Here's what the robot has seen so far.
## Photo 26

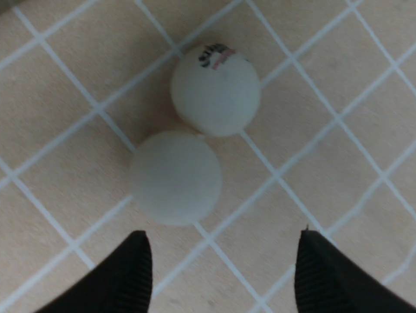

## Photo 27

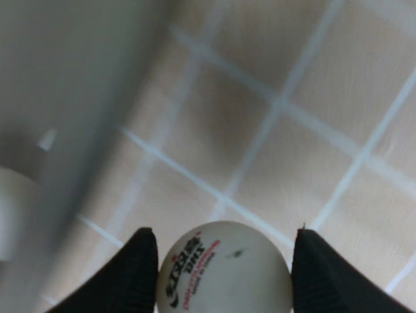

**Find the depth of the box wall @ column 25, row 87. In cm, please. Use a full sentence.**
Seen from the camera, the box wall @ column 25, row 87 lies at a depth of 19.0 cm.

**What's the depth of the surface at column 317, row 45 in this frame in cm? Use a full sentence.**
Measured from the camera, the surface at column 317, row 45 is 15.5 cm away.

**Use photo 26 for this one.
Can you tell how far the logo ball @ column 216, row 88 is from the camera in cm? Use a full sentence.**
The camera depth at the logo ball @ column 216, row 88 is 15.9 cm.

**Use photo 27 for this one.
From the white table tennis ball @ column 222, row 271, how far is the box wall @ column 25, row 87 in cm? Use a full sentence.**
The actual distance between the white table tennis ball @ column 222, row 271 and the box wall @ column 25, row 87 is close to 14.4 cm.

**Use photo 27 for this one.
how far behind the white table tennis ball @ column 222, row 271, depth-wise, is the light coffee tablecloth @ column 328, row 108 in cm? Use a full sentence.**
The front-to-back separation from the white table tennis ball @ column 222, row 271 back to the light coffee tablecloth @ column 328, row 108 is 6.2 cm.

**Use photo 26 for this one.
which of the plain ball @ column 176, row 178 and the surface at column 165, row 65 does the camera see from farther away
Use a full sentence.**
Looking at the plain ball @ column 176, row 178 and the surface at column 165, row 65, the one further back is the surface at column 165, row 65.

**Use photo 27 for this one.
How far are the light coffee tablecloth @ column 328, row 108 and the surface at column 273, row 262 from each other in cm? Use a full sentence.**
The vector from the light coffee tablecloth @ column 328, row 108 to the surface at column 273, row 262 has a length of 8.0 cm.

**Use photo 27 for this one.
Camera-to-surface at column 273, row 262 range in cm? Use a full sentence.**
The depth of the surface at column 273, row 262 is 10.3 cm.

